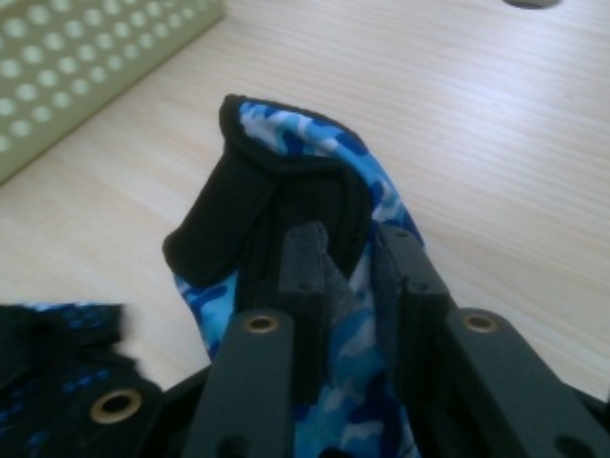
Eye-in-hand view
Prompt: Estimate depth: pixel (77, 111).
Response: 0.269 m

Prompt: the camera and the pale yellow perforated basket located at (20, 98) less than 0.1 m apart?
Response: no

Prompt: what is distance between pixel (77, 111) and the pale yellow perforated basket located at (20, 98)
Response: 0.036 m

Prompt: How much farther away does pixel (344, 41) sit than pixel (406, 390)?
Response: 0.238 m

Prompt: Pixel (14, 386) or pixel (567, 184): which one is nearer the camera?
Response: pixel (14, 386)

Prompt: Pixel (599, 359) vs pixel (16, 279), which is nearer the lens?
Response: pixel (599, 359)

Prompt: In the actual world, pixel (567, 184) is how far from pixel (344, 41)?
Response: 0.188 m

